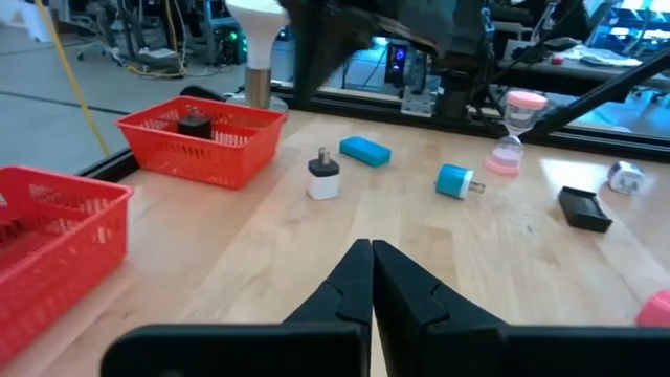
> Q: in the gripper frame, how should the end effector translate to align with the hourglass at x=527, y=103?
209 millimetres right, then 19 millimetres up
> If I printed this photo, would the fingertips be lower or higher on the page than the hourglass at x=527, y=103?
lower
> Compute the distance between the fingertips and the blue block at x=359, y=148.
337 millimetres
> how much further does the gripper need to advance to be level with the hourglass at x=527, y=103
308 millimetres
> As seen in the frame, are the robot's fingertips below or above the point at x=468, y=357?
above
